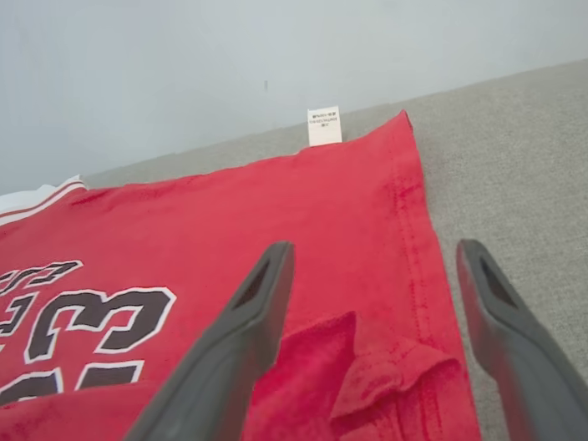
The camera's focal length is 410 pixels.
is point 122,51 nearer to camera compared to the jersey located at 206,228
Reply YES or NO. NO
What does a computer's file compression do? It makes files take up less storage space by encoding their data more efficiently.
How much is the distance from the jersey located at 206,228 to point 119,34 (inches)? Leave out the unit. 15
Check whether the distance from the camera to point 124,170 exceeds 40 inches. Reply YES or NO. NO
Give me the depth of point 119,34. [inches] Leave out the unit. 21
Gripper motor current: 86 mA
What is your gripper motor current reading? 86 mA
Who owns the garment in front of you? I can't tell from the photo who owns it.
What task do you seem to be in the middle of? I seem to be folding or spreading out a piece of clothing.
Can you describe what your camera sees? A red jersey with black, white-outlined numbering lies on a grey surface, with part of it folded or bunched up near my gripper. My two dark gripper fingers reach in from the bottom, and a small white tag sticks out at the garment's far edge. A plain pale wall is behind it all.
